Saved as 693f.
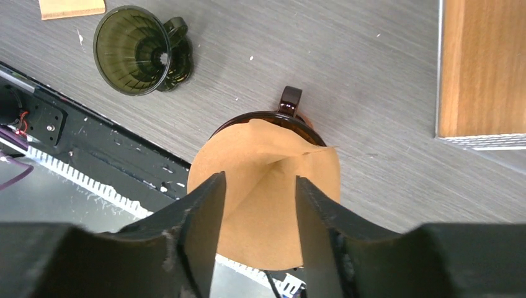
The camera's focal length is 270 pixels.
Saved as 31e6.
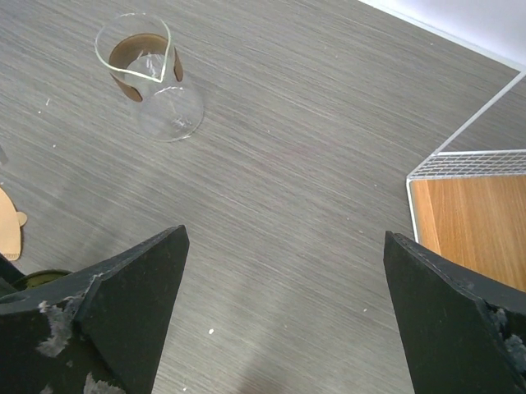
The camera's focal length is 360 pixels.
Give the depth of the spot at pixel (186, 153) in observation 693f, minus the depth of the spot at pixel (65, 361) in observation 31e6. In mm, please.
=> 361 mm.
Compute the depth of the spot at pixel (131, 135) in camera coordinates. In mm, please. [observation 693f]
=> 452 mm.
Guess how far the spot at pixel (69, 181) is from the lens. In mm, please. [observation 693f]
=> 482 mm.
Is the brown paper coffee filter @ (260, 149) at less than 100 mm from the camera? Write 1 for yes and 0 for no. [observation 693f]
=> 0
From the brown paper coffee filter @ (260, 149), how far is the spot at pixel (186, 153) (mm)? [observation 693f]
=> 297 mm.
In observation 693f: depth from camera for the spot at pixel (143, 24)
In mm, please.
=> 340 mm.
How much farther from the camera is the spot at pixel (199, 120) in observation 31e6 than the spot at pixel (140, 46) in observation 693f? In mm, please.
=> 95 mm.
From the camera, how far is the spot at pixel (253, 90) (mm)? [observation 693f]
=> 396 mm.
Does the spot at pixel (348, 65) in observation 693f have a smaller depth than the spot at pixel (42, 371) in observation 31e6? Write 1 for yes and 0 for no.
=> 0
